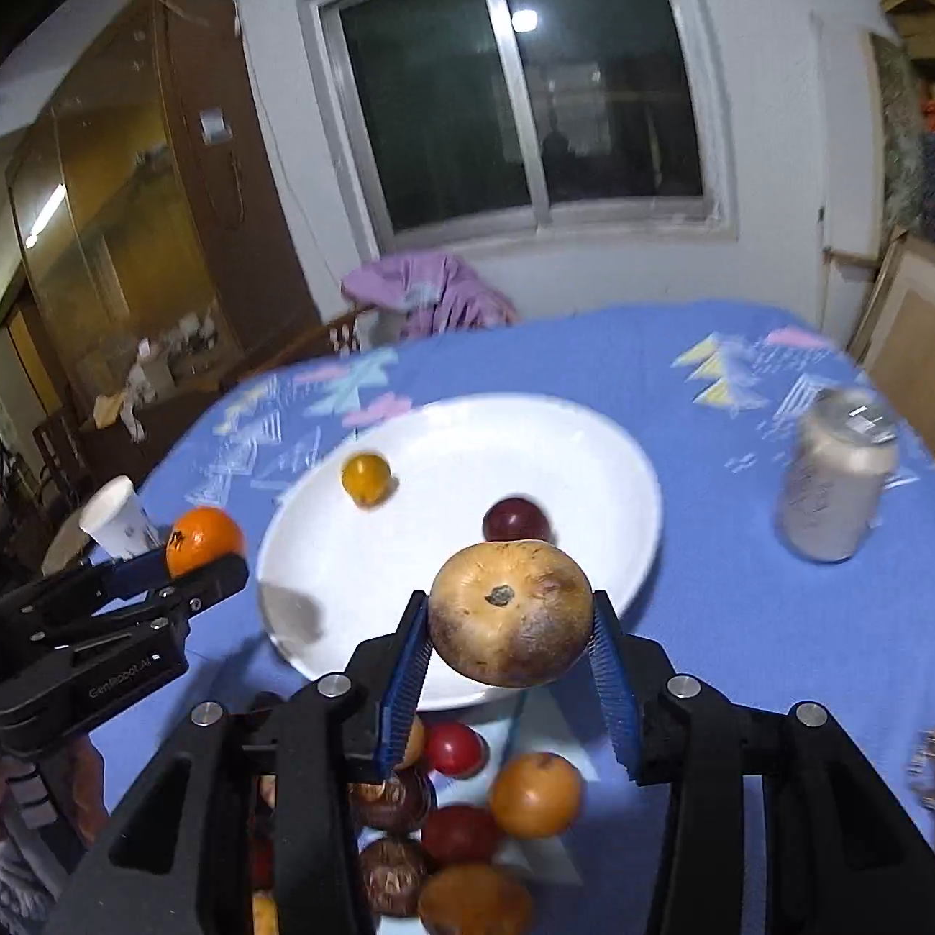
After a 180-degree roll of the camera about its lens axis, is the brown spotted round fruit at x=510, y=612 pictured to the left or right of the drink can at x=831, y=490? right
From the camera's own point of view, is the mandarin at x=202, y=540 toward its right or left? left
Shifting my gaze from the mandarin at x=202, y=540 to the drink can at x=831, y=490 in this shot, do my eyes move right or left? right
